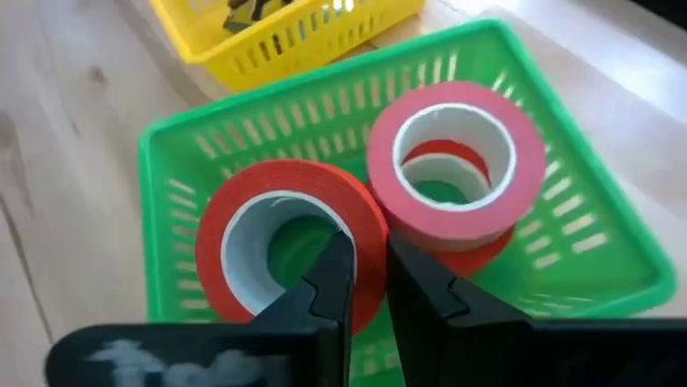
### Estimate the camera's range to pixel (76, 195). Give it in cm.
~19.9cm

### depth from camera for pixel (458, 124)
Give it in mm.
~122mm

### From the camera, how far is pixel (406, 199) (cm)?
~10.6cm

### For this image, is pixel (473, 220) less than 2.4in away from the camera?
no

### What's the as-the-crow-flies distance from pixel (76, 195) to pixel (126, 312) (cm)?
~7.9cm

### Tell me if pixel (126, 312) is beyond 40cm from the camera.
no

